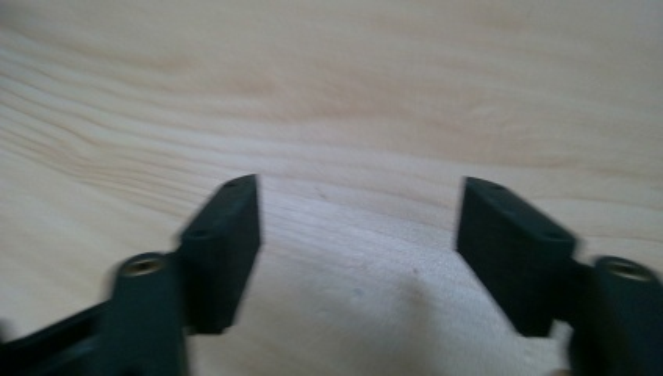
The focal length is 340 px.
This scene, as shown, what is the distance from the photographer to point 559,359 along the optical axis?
119mm

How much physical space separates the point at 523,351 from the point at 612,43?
214 mm

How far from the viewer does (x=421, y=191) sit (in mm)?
157

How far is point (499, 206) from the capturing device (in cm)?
8.3

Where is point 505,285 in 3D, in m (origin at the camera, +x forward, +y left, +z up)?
(0.079, -0.041, -0.023)

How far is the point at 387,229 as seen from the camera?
5.77 inches

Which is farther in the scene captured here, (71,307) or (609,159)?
(609,159)

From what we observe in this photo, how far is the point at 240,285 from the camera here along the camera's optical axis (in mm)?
81

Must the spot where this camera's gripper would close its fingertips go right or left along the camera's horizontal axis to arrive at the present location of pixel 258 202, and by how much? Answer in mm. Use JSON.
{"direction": "left", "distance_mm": 29}

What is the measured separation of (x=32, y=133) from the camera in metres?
0.178

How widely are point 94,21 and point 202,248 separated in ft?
0.838

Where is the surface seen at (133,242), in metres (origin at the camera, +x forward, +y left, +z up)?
(0.144, 0.084, -0.023)

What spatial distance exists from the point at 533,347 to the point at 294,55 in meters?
0.192

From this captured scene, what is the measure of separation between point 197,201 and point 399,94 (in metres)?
0.121

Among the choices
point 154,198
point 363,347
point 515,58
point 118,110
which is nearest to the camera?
point 363,347

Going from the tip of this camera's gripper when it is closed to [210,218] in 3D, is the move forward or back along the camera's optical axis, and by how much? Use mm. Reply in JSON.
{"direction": "back", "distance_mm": 37}

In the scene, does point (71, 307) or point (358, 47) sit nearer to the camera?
point (71, 307)

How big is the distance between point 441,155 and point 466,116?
0.106 feet

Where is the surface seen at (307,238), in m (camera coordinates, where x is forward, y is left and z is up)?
(0.145, 0.010, -0.022)

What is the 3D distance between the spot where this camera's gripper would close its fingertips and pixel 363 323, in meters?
0.046

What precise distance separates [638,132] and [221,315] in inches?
8.64

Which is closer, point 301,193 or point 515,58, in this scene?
point 301,193

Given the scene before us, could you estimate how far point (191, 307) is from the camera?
0.070 m

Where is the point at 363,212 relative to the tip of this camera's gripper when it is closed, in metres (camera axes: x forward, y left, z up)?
(0.039, -0.006, -0.004)

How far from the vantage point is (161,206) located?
15.4 cm

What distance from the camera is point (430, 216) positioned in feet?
0.492

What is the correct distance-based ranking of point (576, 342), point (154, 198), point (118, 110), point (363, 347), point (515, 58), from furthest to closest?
point (515, 58)
point (118, 110)
point (154, 198)
point (363, 347)
point (576, 342)
